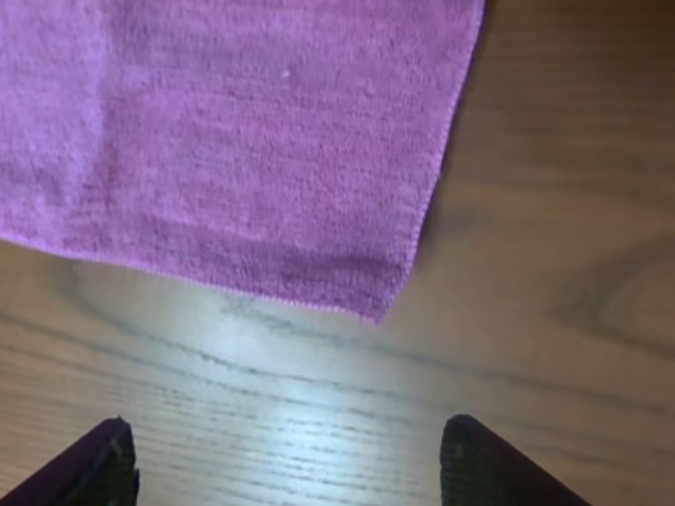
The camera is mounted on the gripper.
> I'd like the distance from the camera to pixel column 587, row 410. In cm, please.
Approximately 23.0 centimetres.
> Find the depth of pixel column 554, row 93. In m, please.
Close to 0.211 metres.
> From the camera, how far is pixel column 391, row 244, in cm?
Its depth is about 22.0 centimetres.
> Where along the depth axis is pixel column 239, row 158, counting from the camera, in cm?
Roughly 23.1 centimetres.
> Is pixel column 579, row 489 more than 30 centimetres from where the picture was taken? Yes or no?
No
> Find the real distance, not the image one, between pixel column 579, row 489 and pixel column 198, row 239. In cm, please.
I'd say 19.2 centimetres.
